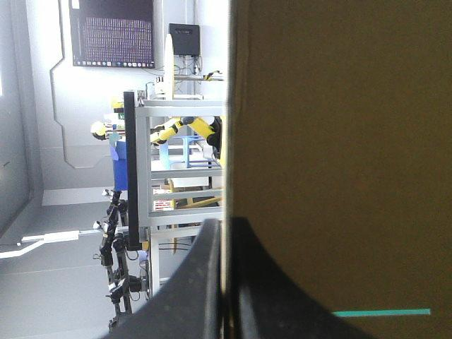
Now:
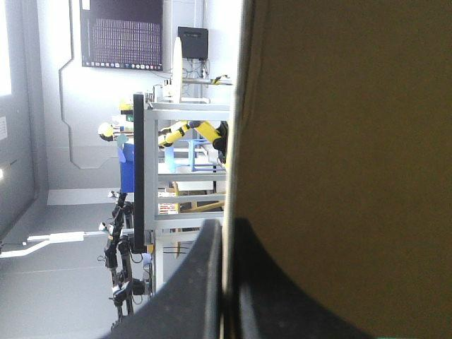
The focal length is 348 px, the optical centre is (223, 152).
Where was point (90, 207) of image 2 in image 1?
[86, 207]
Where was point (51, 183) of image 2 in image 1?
[45, 183]
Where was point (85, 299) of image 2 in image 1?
[82, 298]
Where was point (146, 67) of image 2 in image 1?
[138, 65]
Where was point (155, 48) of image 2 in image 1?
[147, 45]
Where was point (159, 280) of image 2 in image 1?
[156, 277]
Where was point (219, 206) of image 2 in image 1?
[215, 202]
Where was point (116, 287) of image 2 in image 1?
[113, 285]
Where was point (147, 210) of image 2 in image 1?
[141, 207]
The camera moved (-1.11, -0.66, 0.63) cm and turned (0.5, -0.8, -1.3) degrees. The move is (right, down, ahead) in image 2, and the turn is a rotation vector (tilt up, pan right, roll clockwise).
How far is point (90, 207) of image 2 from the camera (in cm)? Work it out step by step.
In image 1: (86, 207)
Lens distortion: small
Without the rotation = (86, 207) rotated by (-0.5, 0.8, 1.3) degrees = (90, 207)
Parallax in x = 90 − 90 = 0 px, too small to triangulate
Depth ≈ 471.4 cm
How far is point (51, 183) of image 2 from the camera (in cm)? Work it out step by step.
In image 1: (45, 183)
Lens distortion: small
Without the rotation = (45, 183) rotated by (-0.5, 0.8, 1.3) degrees = (50, 182)
Parallax in x = 50 − 51 = -1 px, too small to triangulate
Depth ≈ 478.1 cm
